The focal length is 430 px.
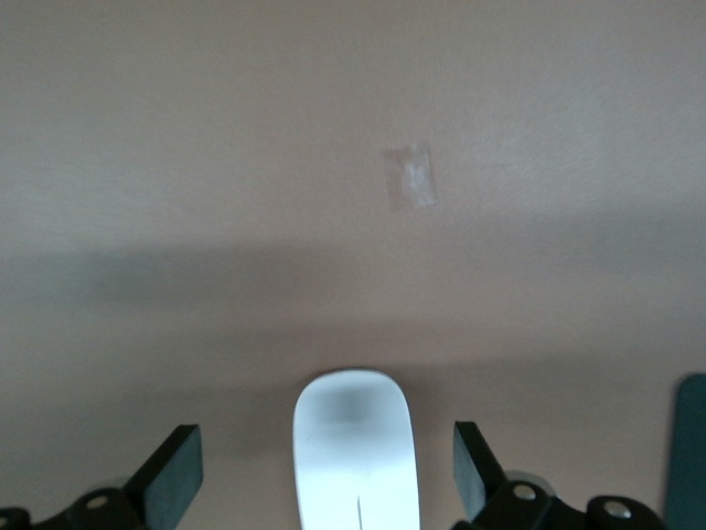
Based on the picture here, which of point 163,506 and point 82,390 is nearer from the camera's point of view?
point 163,506

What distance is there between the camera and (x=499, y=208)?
0.210 meters

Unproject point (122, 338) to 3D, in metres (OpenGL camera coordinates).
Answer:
(-0.119, -0.035, -0.217)

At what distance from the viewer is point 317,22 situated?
199 mm

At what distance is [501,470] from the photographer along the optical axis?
0.117 metres

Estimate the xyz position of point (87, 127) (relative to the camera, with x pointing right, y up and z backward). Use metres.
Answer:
(-0.130, 0.069, -0.204)

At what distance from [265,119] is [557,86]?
141 mm

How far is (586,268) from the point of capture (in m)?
0.214

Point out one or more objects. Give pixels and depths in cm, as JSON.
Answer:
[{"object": "mouse", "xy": [355, 448], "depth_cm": 21.1}]

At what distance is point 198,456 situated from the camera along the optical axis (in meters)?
0.148

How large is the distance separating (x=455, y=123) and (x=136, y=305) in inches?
7.16

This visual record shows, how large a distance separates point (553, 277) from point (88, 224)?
0.233 meters

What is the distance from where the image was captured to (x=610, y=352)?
220mm

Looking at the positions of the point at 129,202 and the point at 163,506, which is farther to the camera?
the point at 129,202

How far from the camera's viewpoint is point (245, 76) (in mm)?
202

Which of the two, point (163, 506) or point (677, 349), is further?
point (677, 349)

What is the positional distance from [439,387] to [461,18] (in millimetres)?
180

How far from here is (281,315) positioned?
21.6cm
